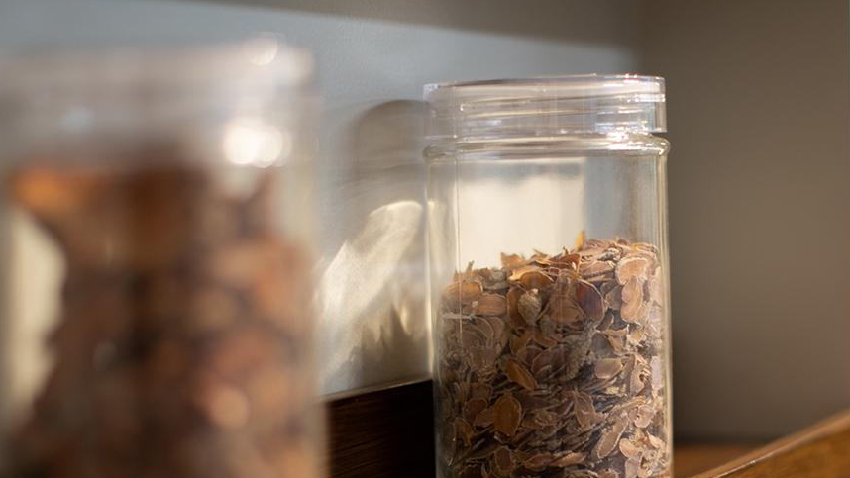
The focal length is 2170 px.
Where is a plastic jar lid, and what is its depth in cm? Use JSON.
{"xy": [548, 106], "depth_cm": 79.8}
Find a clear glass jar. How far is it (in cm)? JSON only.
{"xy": [154, 367], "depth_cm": 55.6}
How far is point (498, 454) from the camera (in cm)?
78.4
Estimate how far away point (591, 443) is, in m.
0.776
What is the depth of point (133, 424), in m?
0.558
